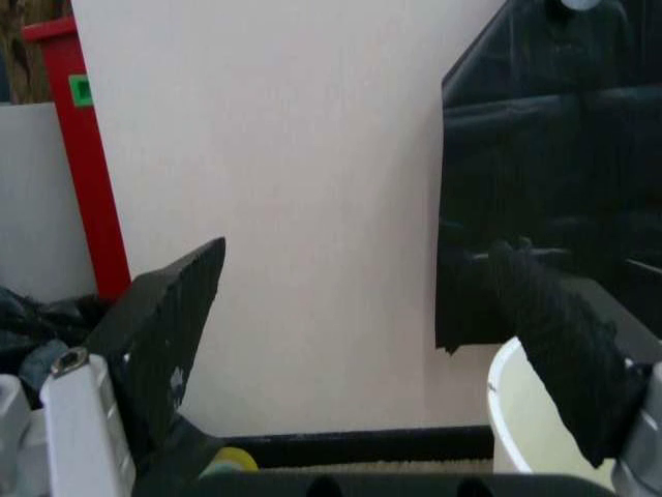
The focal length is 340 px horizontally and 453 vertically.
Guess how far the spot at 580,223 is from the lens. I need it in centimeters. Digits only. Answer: 42.8
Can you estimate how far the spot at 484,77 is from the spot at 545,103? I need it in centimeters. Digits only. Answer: 8.0
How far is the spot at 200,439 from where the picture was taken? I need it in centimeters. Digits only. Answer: 55.3
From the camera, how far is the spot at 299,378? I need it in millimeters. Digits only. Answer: 562
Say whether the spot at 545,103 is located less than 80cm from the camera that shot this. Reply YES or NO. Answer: YES
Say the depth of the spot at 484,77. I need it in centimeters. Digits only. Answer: 38.0
